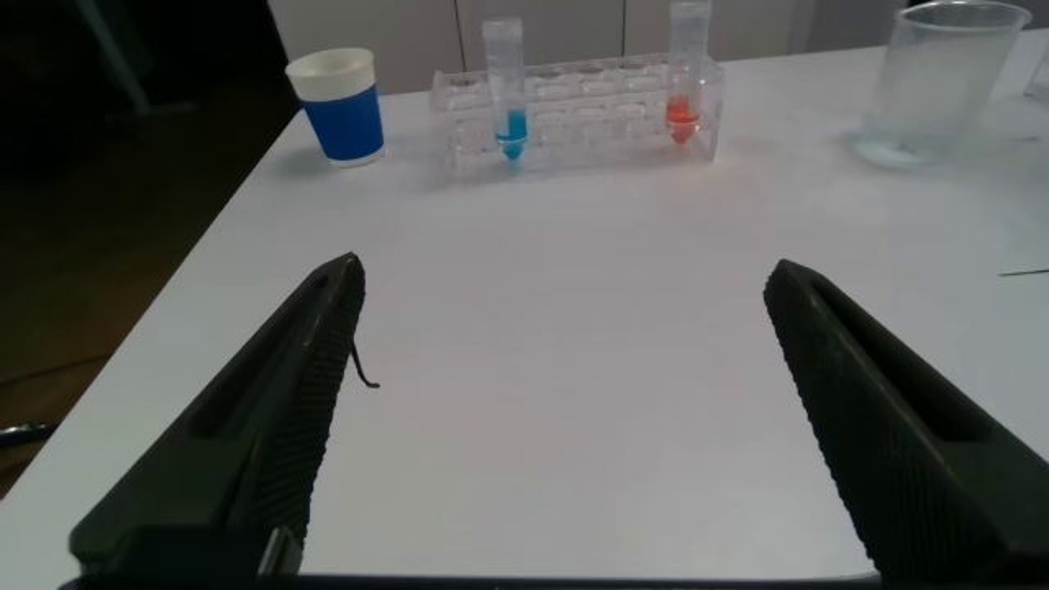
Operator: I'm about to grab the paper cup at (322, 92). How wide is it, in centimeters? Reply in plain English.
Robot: Side to side, the width of the paper cup at (322, 92) is about 6.2 centimeters.
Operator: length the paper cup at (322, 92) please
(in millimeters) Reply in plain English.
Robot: Taking its longest dimension, the paper cup at (322, 92) measures about 105 millimeters.
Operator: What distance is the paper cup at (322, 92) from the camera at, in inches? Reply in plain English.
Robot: The depth of the paper cup at (322, 92) is 17.9 inches.
